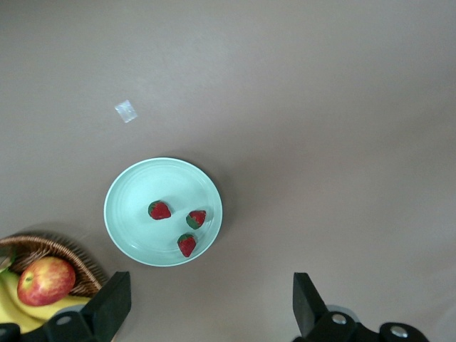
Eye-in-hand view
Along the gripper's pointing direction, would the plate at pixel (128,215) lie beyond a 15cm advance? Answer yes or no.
Yes.
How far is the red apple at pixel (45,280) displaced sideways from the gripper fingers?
Estimate: 271mm left.
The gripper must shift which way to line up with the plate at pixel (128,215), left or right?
Left, that's it.
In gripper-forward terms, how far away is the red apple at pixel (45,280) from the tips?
Estimated 243mm.
